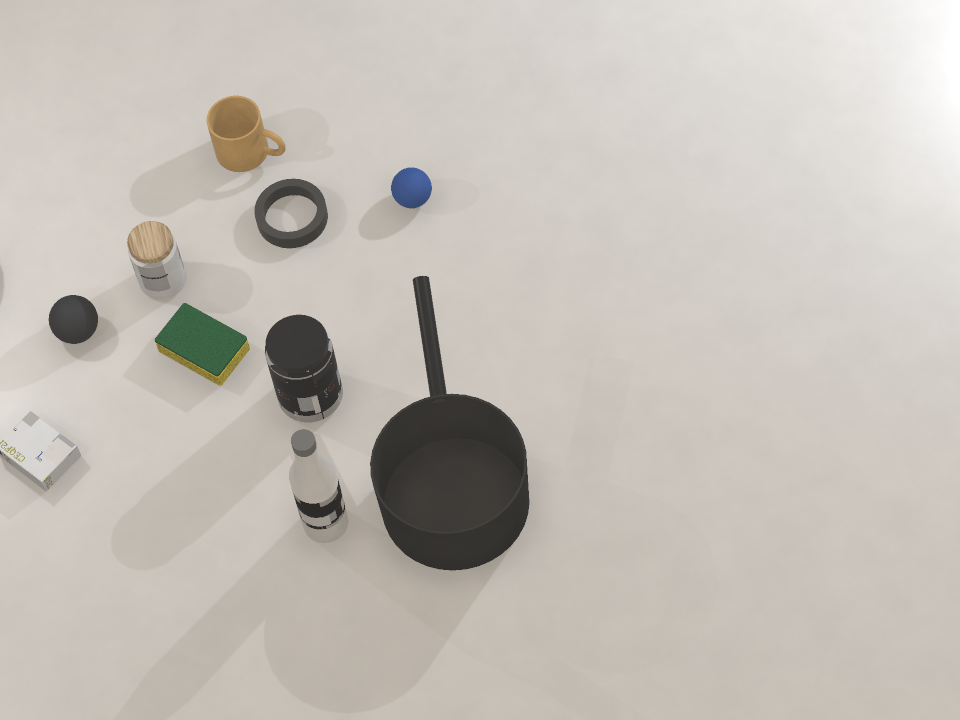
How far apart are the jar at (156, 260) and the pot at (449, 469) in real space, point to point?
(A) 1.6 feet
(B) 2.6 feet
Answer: (A) 1.6 feet
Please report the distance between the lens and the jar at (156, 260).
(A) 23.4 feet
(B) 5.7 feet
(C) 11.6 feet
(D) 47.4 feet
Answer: (C) 11.6 feet
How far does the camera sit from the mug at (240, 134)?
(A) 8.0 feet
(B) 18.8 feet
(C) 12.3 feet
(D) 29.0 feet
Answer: (C) 12.3 feet
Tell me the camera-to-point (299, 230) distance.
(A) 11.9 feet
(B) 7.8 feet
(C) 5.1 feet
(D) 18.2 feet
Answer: (A) 11.9 feet
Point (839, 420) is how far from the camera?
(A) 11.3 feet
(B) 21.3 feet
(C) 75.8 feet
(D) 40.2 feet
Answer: (A) 11.3 feet
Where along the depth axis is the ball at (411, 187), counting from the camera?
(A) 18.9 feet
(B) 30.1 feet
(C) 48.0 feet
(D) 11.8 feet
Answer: (D) 11.8 feet
